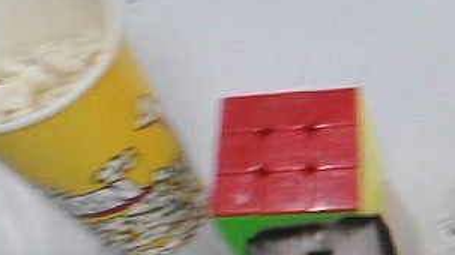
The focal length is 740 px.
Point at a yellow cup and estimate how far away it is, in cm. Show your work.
Location: (98, 150)
Endpoints: (22, 176), (122, 34)
Span in pixels = √((122 - 22)² + (176 - 34)²) = 174 px
Physical span ≈ 9.4 cm
Distance from the camera = focal length × physical span / span in pixels = 740 × 9.4 / 174 = 40.0 cm
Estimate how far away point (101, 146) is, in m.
0.397
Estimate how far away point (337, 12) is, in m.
0.596
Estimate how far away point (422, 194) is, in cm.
50.3
